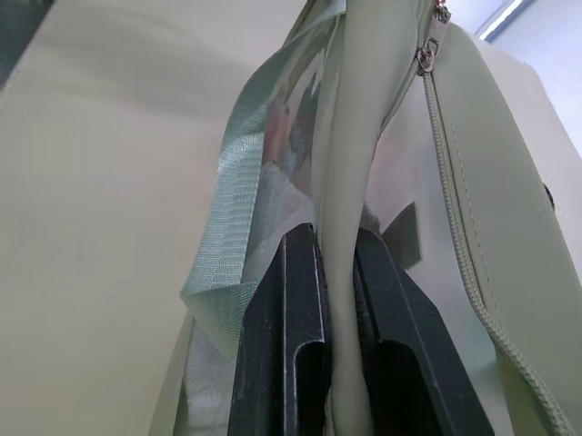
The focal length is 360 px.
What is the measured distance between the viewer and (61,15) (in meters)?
0.266

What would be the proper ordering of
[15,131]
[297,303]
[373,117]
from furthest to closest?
[15,131]
[373,117]
[297,303]

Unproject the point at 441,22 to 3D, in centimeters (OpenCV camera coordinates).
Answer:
(4.6, -5.8, 10.5)

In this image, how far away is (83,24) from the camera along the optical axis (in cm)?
27.2

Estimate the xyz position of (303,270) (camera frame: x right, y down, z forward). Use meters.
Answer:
(0.003, 0.010, 0.067)

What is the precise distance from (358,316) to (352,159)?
0.033 meters

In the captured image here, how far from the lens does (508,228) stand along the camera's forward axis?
0.084m

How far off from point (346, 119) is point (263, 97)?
9.9cm

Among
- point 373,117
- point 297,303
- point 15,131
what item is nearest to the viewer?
point 297,303

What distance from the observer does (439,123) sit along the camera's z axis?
97 mm

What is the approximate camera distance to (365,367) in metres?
0.061

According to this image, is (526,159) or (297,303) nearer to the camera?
(297,303)

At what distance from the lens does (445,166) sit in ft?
0.298

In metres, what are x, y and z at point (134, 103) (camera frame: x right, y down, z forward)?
(-0.109, -0.082, 0.255)

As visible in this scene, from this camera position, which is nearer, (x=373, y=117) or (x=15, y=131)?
(x=373, y=117)

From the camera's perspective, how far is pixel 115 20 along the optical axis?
288mm

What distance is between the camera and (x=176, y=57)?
0.972ft

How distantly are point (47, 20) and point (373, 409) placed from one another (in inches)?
12.80

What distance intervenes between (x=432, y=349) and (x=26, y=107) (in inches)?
10.32

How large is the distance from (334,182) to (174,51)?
0.278m

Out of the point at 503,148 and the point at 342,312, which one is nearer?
the point at 342,312

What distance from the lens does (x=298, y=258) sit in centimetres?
7.0
